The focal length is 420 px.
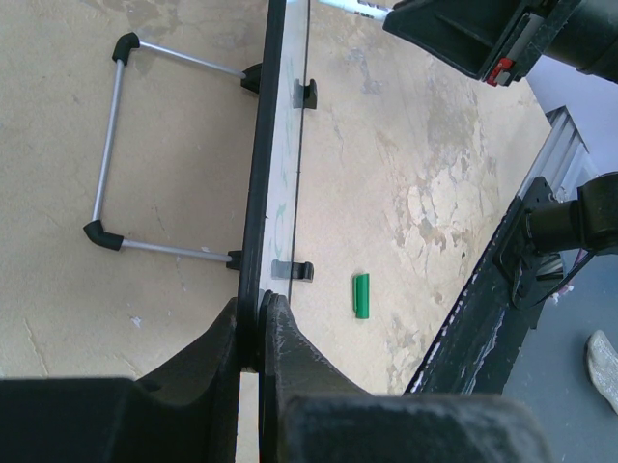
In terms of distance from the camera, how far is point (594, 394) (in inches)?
24.40

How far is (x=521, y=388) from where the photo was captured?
0.513m

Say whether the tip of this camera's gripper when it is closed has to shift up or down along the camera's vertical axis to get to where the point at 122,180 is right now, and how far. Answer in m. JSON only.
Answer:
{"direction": "up", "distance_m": 0.062}

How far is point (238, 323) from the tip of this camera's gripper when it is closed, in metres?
0.034

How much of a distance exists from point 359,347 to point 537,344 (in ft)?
1.000

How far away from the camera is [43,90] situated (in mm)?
259

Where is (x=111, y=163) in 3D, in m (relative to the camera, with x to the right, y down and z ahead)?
(-0.136, -0.047, 0.277)

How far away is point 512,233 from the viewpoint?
558mm

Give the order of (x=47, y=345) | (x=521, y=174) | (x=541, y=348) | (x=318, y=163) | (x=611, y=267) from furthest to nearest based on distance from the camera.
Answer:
(x=611, y=267), (x=521, y=174), (x=541, y=348), (x=318, y=163), (x=47, y=345)

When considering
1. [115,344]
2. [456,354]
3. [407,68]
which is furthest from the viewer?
[407,68]

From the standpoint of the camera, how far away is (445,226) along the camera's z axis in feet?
1.610

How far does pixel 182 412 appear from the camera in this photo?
53 millimetres

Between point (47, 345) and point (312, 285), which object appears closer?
point (47, 345)

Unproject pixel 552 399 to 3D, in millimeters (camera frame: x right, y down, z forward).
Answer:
(313, 217, 550)

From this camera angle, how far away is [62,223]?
0.251 m

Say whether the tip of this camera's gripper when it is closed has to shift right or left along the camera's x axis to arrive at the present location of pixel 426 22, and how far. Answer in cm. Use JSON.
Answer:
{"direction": "right", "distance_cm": 10.0}

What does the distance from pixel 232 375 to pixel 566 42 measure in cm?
28.6

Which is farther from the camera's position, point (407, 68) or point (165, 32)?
point (407, 68)

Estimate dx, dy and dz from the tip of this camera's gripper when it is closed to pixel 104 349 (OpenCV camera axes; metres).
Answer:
(-0.112, 0.048, 0.106)

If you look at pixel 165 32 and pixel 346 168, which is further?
pixel 346 168

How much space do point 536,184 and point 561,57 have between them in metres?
0.394

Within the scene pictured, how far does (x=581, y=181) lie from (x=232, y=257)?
0.685 m

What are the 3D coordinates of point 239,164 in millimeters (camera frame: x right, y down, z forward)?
(-57, -55, 339)

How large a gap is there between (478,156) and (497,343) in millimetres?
240

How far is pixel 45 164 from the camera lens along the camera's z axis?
0.252 meters

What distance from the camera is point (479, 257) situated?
1.709 feet

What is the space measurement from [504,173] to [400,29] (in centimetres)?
35.9
